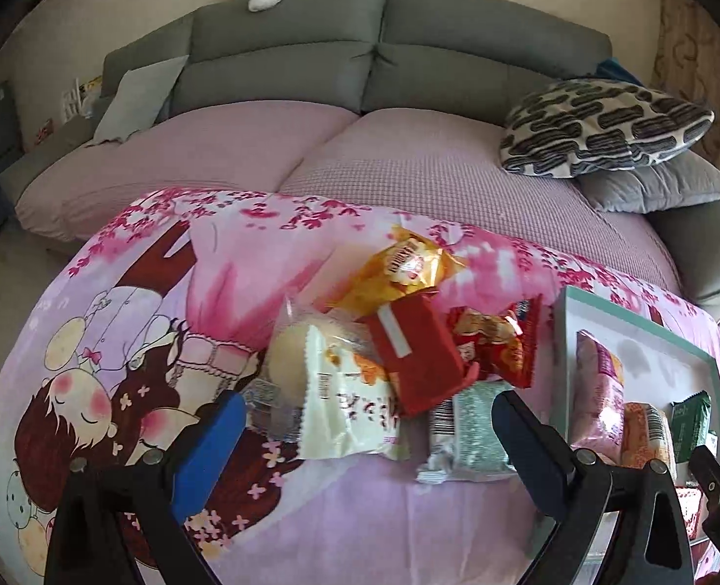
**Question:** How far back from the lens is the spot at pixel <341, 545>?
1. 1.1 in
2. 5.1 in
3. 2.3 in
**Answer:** 2.

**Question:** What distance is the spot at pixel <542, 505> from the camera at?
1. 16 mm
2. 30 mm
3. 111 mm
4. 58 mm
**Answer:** 4.

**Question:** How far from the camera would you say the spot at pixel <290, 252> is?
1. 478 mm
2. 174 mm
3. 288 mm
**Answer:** 3.

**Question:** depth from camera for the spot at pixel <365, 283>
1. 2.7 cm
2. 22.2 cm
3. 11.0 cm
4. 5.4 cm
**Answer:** 2.

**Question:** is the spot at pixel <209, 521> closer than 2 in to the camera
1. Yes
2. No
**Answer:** 2.

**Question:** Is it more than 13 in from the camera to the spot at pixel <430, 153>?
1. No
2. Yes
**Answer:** 2.

